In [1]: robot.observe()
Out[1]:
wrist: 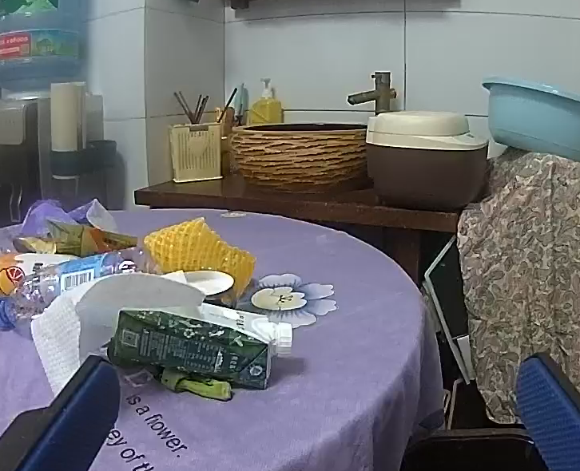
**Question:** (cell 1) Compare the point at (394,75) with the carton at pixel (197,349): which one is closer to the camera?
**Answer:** The carton at pixel (197,349) is closer to the camera.

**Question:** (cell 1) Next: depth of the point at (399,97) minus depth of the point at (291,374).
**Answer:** Approximately 0.95 metres.

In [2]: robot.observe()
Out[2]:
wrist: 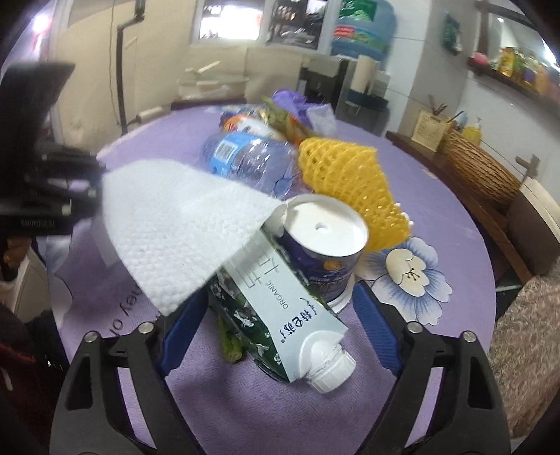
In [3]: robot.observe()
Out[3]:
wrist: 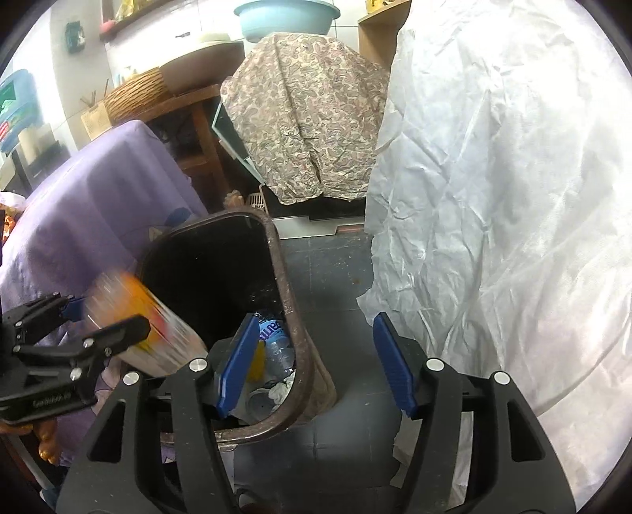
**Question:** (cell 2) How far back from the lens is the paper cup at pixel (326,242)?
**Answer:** 0.13 metres, roughly.

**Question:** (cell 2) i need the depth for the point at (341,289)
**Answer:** The depth is 0.16 metres.

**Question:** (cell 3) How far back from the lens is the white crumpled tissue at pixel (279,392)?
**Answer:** Somewhere near 0.36 metres.

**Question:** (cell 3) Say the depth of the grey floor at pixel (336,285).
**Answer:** 0.90 metres from the camera.

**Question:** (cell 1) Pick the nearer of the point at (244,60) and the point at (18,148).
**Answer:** the point at (18,148)

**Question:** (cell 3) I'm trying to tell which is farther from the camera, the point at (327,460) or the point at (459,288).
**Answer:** The point at (327,460) is further.

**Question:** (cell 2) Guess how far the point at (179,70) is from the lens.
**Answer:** The depth is 0.78 metres.

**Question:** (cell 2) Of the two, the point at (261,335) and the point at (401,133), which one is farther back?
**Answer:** The point at (401,133), I'd say.

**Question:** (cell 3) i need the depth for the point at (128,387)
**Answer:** Depth: 0.05 metres.

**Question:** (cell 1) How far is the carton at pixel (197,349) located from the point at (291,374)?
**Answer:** That's roughly 0.08 metres.

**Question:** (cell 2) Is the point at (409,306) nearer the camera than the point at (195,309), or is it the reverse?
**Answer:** The nearer one is the point at (195,309).

